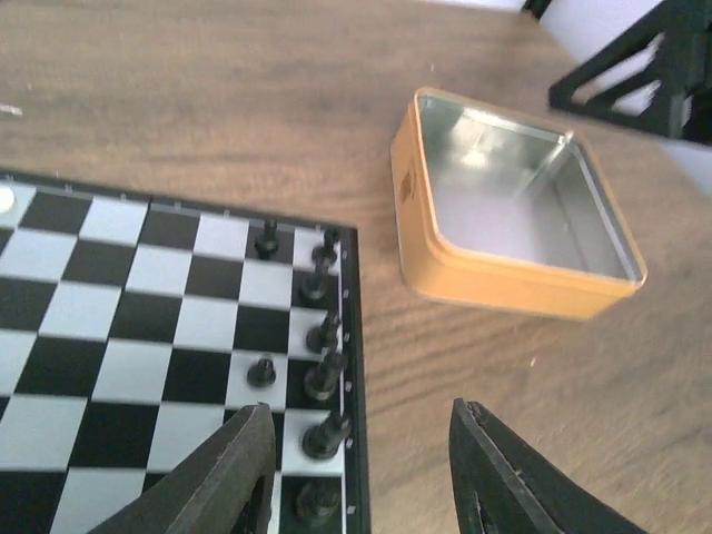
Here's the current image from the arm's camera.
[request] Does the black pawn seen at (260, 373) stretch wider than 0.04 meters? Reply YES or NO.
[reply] NO
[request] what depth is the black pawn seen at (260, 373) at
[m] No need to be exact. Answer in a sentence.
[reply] From the lens, the black pawn seen at (260, 373) is about 0.23 meters away.
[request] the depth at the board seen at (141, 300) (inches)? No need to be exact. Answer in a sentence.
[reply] The board seen at (141, 300) appears at a camera distance of 10 inches.
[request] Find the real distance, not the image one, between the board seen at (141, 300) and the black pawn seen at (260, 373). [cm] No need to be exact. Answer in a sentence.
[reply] The black pawn seen at (260, 373) lies at a distance from the board seen at (141, 300) of about 8 centimeters.
